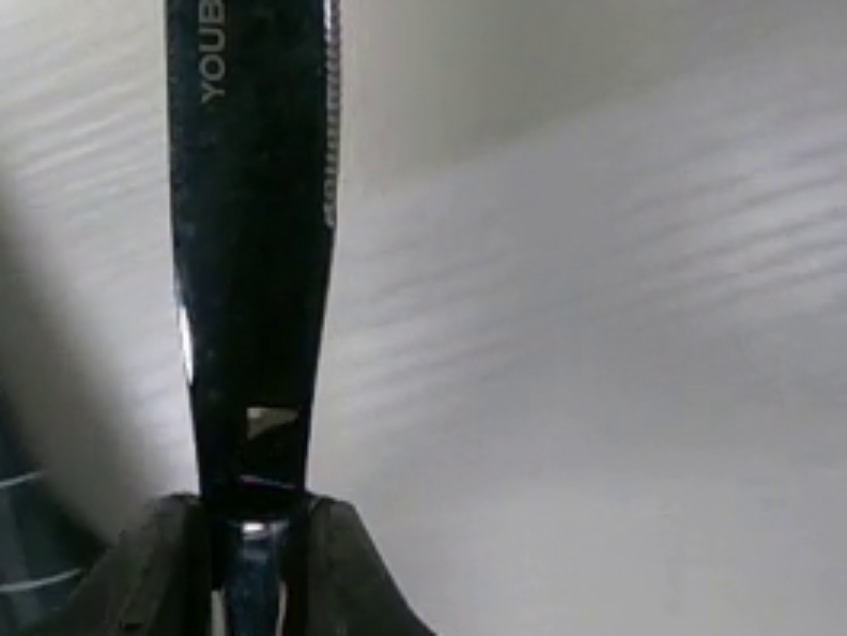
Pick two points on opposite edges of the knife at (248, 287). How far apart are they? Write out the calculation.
Actual size ≈ 1.4 cm
Opposite edges: (177, 289), (324, 285)
Apparent size = √((324 − 177)² + (289 − 285)²) = 147 px
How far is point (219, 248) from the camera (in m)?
0.114
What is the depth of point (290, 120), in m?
0.109
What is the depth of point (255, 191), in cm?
11.2
